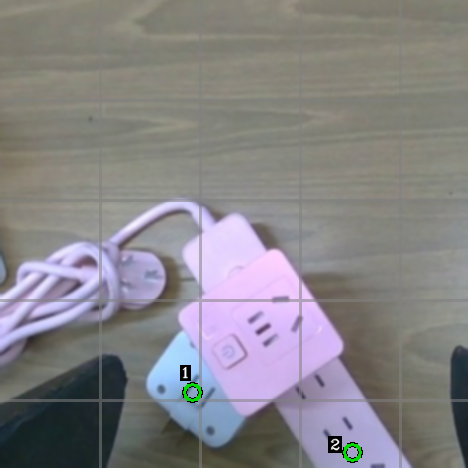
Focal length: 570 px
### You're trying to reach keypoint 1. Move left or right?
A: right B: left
B

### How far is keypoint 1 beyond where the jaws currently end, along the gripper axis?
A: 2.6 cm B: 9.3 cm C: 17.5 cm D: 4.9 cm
B

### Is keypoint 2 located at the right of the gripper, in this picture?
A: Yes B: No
A

